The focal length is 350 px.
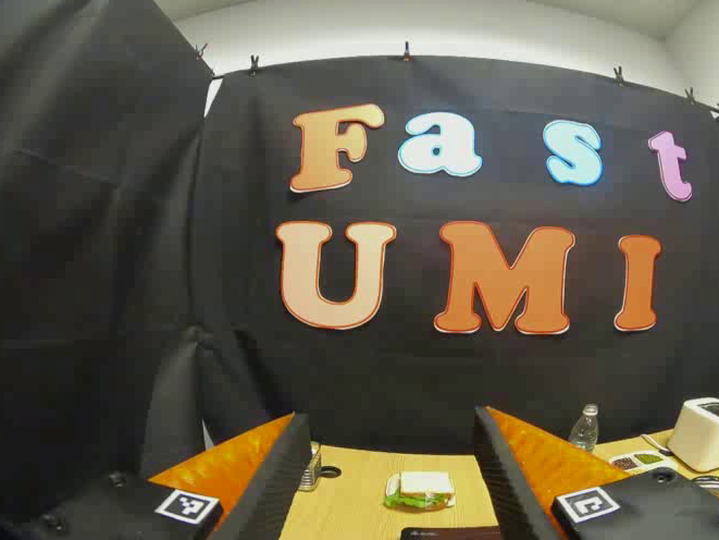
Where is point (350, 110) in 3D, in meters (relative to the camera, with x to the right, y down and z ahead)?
(-0.037, -0.579, 1.010)

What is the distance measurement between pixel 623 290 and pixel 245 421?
123.4cm

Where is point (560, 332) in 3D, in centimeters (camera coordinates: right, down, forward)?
(52.9, 19.1, 79.6)

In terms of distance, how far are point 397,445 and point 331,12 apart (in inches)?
72.27

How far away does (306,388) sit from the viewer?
36.28 inches

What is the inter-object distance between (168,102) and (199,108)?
198mm

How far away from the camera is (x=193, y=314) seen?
1.026 m

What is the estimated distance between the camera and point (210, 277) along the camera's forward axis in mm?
1026

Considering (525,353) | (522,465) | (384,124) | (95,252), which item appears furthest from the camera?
(384,124)

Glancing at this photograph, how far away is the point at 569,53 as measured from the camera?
96.5cm

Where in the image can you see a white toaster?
(709, 432)

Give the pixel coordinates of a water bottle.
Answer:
[583,429]

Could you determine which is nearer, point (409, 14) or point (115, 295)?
point (115, 295)

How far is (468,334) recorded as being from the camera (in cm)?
84.8

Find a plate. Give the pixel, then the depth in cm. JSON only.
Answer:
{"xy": [420, 492], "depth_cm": 53.1}

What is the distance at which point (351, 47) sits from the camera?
1089 mm

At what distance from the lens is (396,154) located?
95.9 cm

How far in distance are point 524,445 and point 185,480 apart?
0.116m

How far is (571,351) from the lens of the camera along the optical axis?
78.3 centimetres

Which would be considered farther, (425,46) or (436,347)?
(425,46)
